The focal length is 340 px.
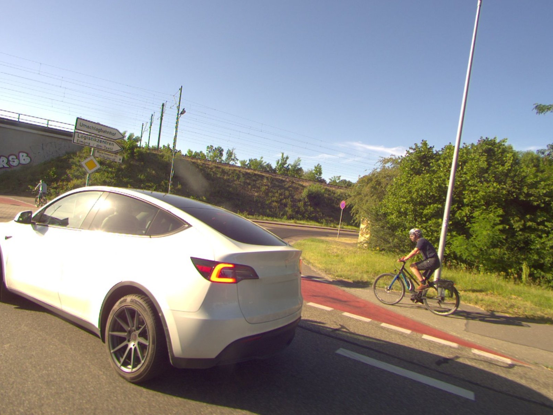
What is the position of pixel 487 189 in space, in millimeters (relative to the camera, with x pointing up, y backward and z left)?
(628, -12884, -7779)

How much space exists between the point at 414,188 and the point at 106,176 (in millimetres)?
29294

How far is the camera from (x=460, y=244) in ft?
40.9

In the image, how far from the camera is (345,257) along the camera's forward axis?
51.8ft

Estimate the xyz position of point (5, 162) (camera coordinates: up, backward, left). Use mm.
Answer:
(4496, -34881, 28390)

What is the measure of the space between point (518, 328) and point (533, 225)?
7074mm

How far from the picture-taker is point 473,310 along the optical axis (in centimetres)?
836

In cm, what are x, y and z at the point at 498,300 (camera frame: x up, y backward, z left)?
(-246, -949, -608)

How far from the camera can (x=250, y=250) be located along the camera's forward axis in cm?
277

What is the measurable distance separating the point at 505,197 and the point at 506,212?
0.95 metres

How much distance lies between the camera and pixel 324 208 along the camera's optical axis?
4924cm

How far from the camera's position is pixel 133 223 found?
365cm

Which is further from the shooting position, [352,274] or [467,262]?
[467,262]

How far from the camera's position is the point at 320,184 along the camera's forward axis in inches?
2250

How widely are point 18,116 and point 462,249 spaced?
138 ft

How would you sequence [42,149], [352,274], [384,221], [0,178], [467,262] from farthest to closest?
[42,149] > [0,178] > [384,221] > [467,262] > [352,274]

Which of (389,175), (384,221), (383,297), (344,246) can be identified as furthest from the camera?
(344,246)

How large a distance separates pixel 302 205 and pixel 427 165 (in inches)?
1197

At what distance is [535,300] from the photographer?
944 cm

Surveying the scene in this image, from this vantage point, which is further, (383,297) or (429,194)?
(429,194)

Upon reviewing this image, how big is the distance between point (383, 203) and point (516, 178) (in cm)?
541

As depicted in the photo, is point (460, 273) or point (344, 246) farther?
point (344, 246)

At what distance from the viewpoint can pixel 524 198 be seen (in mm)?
12844
